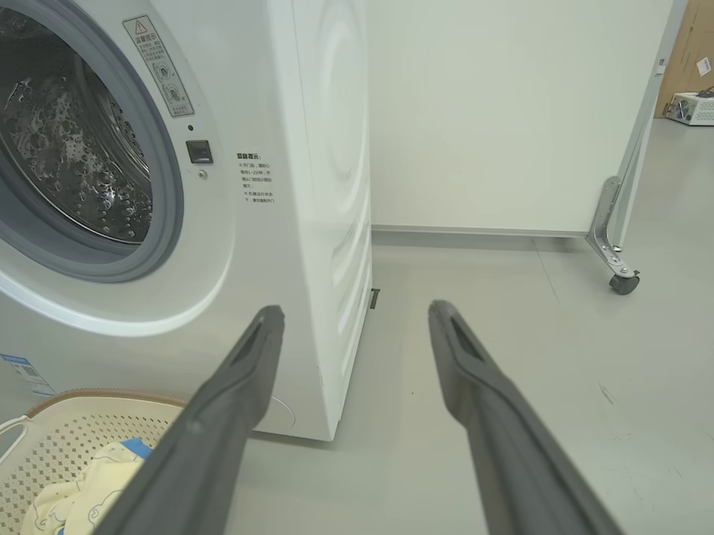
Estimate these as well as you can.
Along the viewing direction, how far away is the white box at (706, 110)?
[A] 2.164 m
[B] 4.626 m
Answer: [A] 2.164 m
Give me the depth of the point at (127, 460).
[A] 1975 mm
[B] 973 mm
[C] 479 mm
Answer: [C] 479 mm
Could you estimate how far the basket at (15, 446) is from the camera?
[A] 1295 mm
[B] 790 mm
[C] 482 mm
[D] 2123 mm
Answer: [C] 482 mm
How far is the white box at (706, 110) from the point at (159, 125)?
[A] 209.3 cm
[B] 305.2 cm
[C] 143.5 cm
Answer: [B] 305.2 cm
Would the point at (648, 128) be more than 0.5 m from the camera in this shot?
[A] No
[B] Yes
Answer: [B] Yes
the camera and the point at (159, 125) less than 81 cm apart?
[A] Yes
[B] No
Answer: [A] Yes
